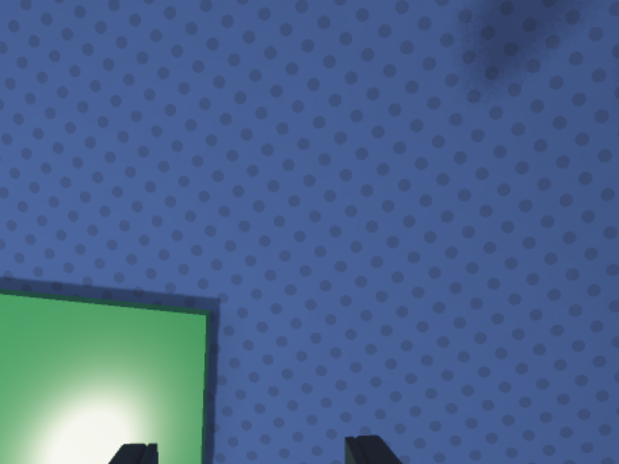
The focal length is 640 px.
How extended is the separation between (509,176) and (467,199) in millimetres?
17

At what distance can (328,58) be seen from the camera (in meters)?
0.24

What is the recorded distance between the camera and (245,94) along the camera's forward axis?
24.8 centimetres

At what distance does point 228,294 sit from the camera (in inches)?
10.40

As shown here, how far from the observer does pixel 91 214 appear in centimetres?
26.3

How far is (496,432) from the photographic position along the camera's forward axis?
0.27 meters

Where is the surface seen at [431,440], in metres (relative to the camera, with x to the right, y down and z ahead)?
(0.051, 0.087, 0.268)

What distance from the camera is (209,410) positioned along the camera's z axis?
0.28 m

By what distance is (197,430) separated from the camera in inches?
10.60

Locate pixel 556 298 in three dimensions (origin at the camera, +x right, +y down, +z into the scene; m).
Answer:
(0.095, 0.026, 0.253)

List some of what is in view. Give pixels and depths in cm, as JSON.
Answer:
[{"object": "tile", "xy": [87, 398], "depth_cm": 27.1}]

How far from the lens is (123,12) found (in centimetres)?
24.7
